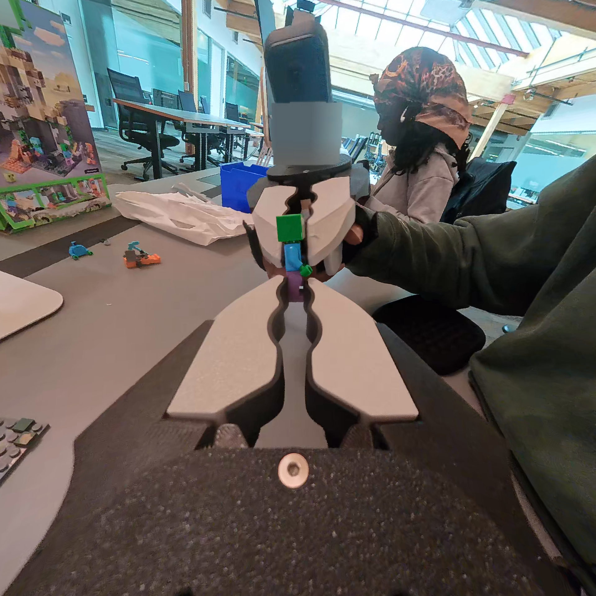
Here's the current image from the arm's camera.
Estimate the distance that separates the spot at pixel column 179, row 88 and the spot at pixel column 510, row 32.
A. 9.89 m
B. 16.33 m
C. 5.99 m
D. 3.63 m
C.
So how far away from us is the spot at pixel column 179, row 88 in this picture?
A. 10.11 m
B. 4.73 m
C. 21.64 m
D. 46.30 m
B.
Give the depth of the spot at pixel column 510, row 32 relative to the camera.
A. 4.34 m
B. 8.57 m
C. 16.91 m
A.
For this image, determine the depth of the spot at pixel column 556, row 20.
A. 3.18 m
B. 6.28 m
A.
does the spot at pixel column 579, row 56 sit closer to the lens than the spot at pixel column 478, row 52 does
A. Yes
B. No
A.
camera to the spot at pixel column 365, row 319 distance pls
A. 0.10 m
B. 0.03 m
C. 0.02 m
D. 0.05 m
A.
